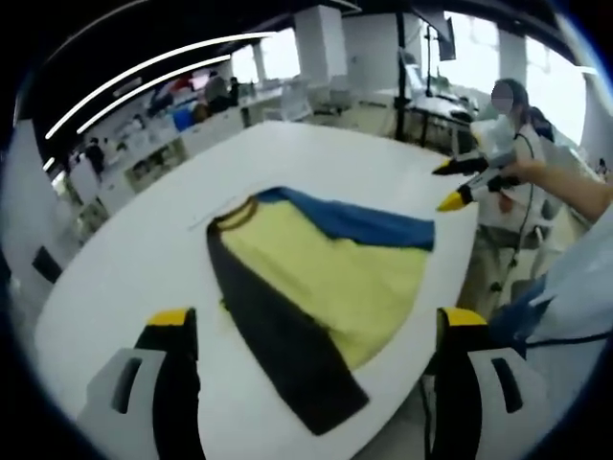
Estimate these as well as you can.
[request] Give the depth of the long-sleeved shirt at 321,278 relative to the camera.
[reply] 13 in
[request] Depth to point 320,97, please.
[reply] 122 in
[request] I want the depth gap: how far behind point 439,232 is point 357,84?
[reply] 148 in
